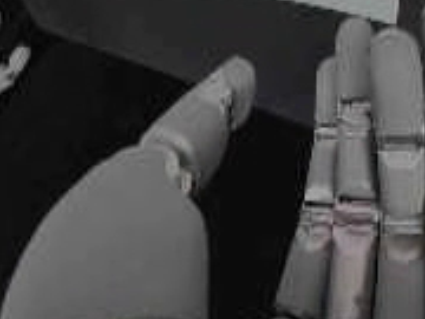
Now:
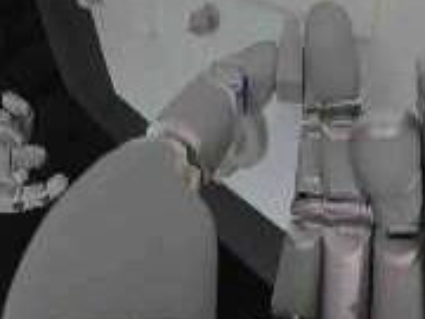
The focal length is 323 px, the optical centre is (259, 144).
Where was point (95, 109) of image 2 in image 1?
[63, 13]
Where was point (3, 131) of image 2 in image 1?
out of view
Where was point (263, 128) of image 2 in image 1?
out of view
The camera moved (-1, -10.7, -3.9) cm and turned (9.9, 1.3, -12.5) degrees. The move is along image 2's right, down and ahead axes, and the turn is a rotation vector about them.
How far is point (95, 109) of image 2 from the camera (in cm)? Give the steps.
Match in image 1: (63, 13)
Lens distortion: too large to triangulate
Estimated depth ~ 50.1 cm
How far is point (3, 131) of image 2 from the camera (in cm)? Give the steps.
Match in image 1: out of view, so can't triangulate
Estimated depth ~ 25.4 cm
